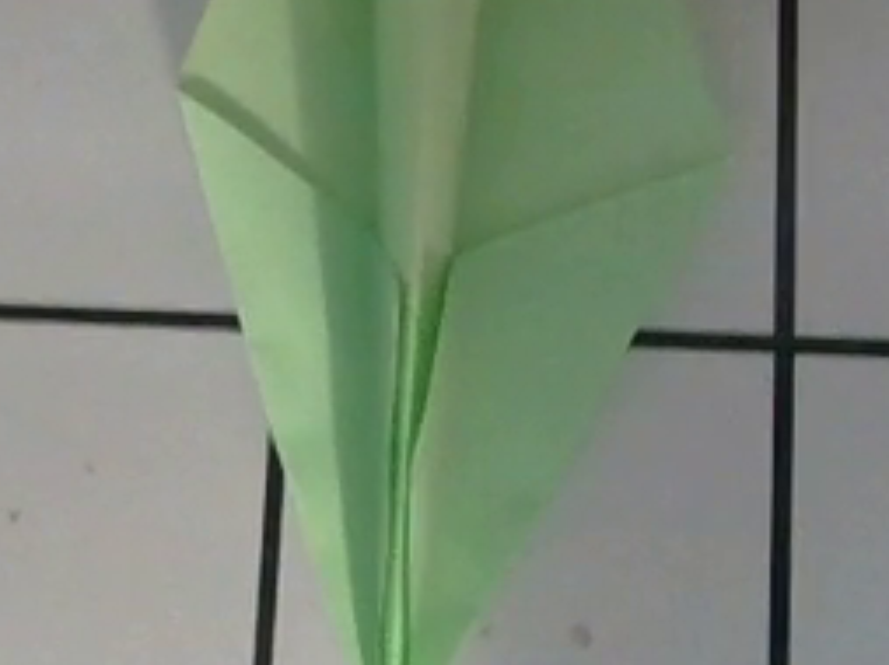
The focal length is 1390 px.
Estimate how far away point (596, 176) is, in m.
0.28
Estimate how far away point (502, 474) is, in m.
0.28
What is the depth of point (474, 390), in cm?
27.9
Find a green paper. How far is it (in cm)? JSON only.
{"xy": [456, 134], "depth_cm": 28.5}
